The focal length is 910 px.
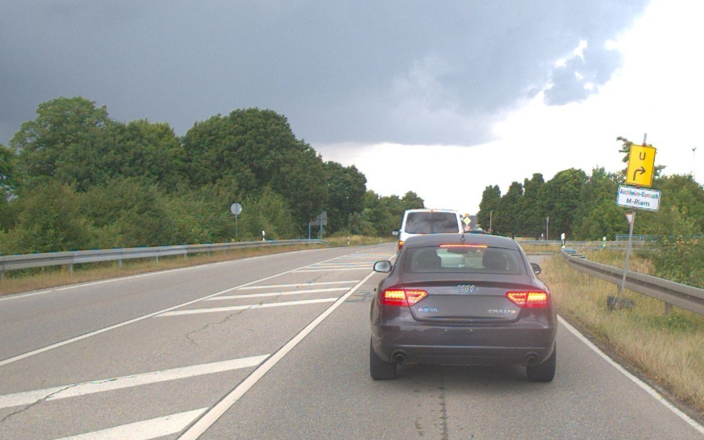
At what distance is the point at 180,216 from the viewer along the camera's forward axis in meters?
43.6

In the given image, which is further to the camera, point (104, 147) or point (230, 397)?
point (104, 147)

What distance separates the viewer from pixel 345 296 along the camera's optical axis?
780 inches

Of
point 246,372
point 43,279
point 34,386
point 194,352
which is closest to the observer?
point 34,386

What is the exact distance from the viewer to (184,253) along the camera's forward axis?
36182 mm

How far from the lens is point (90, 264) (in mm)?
30671

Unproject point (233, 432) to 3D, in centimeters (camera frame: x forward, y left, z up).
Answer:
(689, 88, -150)

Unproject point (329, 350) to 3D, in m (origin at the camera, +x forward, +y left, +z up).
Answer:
(11.09, 0.26, -1.51)

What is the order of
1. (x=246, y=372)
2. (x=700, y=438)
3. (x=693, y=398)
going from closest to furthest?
(x=700, y=438)
(x=693, y=398)
(x=246, y=372)

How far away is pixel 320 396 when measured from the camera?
322 inches

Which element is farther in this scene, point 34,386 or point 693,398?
point 34,386

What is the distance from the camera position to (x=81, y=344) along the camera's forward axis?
11770 millimetres

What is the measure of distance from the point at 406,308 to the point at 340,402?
3.20ft

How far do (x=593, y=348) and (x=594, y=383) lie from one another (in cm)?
332

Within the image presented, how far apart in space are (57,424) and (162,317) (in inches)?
316

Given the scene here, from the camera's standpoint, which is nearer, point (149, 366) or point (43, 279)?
point (149, 366)

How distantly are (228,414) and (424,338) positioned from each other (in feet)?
5.76

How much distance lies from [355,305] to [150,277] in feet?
34.3

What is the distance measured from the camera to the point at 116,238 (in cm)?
3418

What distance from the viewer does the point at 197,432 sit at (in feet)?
22.2

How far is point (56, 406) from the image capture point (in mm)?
7749

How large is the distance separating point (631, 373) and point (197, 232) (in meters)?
34.4

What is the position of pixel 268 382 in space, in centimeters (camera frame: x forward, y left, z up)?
(897, 80, -150)
